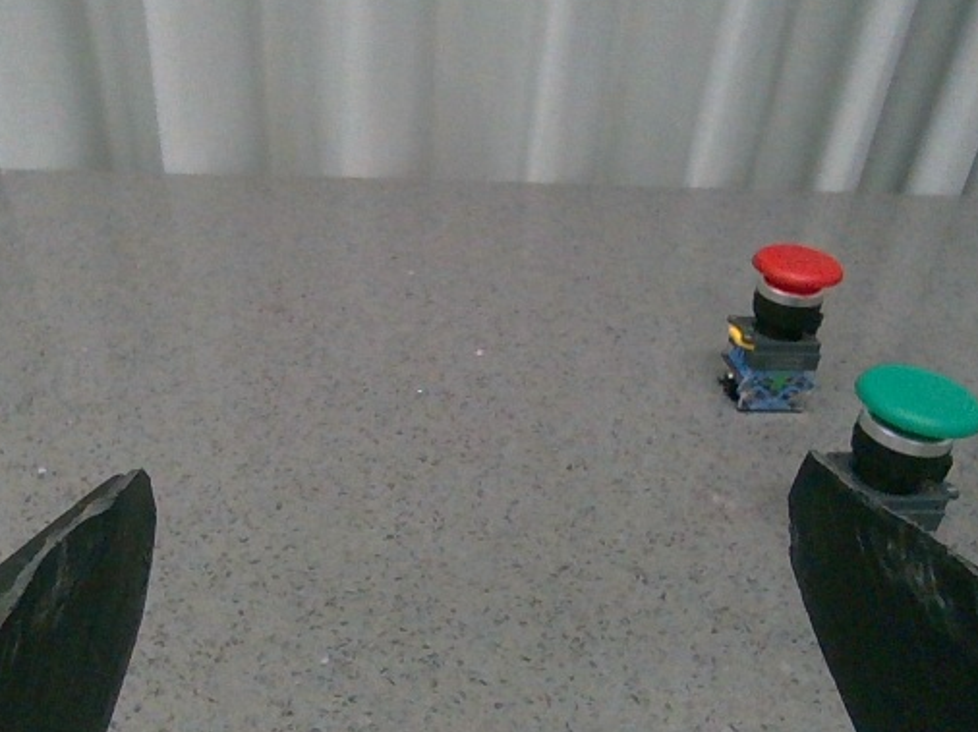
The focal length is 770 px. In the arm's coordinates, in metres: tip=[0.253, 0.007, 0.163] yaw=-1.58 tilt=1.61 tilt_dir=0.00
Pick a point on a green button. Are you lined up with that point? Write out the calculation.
Green button: pixel (919, 406)
Spot straight below the gripper: below the image
Gap right in the image: about 0.172 m
Gap up in the image: about 0.137 m
Image right, in the arm's axes = (cos(yaw), sin(yaw)) = (cos(-1.58), sin(-1.58)) = (-0.009, -1.000)
Image up, in the arm's axes = (-sin(yaw), cos(yaw)) = (1.000, -0.009)
Move = gap right * image right + gap up * image up = 0.172 * (-0.009, -1.000) + 0.137 * (1.000, -0.009) = (0.135, -0.173) m
New position = tip + move = (0.253, 0.007) + (0.135, -0.173) = (0.388, -0.166) m
Distance to move = sqrt(0.135^2 + (-0.173)^2) = 0.219 m
Lined up (within 0.02 m)? 0.219 >= 0.02, so no
